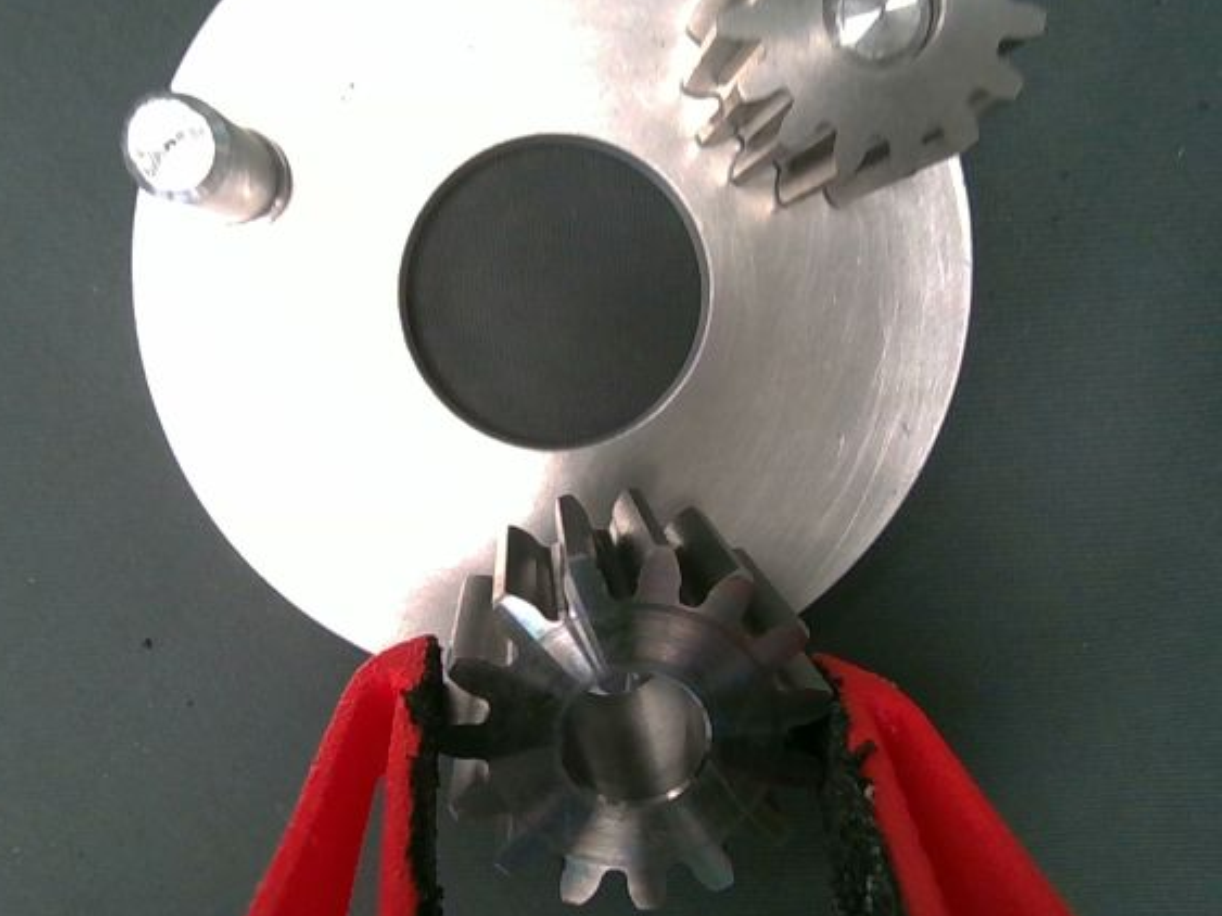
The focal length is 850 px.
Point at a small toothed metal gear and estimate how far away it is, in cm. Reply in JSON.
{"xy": [645, 680], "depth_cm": 8.7}
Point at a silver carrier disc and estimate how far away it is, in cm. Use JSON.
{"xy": [389, 61], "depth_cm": 12.5}
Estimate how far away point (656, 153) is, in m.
0.128
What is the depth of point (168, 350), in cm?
13.2
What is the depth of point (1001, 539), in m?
0.148
